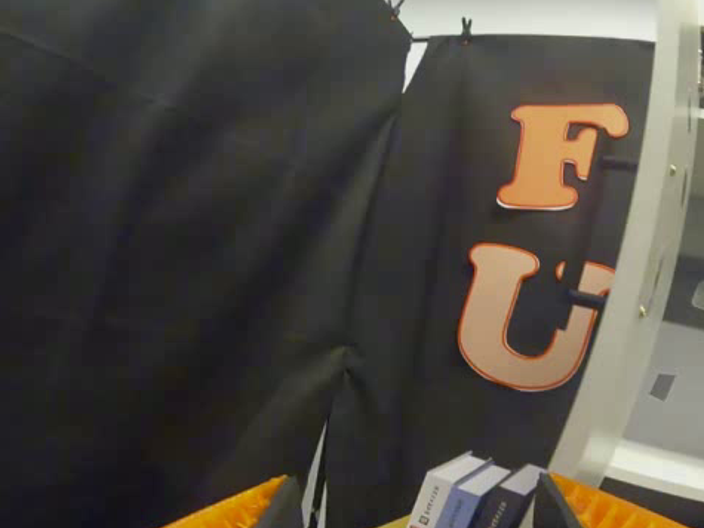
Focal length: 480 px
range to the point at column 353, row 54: 36.1 in
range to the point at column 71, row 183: 20.3 in
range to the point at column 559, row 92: 37.4 in
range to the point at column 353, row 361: 40.4 in
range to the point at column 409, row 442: 39.1 in
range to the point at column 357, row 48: 36.4 in
